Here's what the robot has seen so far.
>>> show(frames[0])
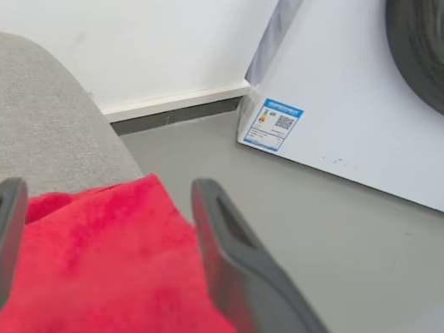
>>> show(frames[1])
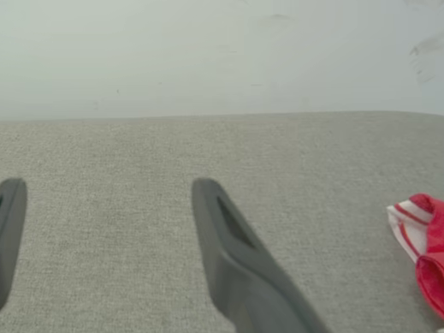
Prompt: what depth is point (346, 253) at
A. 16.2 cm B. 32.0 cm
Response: B

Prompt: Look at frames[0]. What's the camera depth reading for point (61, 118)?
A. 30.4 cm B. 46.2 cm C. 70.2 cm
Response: A

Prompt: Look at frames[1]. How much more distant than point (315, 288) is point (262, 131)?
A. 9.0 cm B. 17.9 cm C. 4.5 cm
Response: B

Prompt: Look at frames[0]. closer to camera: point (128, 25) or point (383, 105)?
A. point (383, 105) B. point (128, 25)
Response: B

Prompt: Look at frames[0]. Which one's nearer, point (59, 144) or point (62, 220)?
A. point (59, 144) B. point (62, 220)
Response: B

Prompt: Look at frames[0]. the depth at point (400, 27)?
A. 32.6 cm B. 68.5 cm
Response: B

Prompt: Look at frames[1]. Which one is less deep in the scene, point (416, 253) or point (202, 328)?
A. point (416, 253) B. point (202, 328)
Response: B

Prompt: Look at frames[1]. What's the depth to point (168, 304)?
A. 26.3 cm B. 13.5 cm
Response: A

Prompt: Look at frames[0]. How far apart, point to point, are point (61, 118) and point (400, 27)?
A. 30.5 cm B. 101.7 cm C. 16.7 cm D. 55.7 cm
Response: D

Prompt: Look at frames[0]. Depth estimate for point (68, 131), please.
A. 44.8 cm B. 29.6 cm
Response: B

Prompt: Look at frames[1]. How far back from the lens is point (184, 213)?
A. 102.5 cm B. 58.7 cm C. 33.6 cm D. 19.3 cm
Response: C

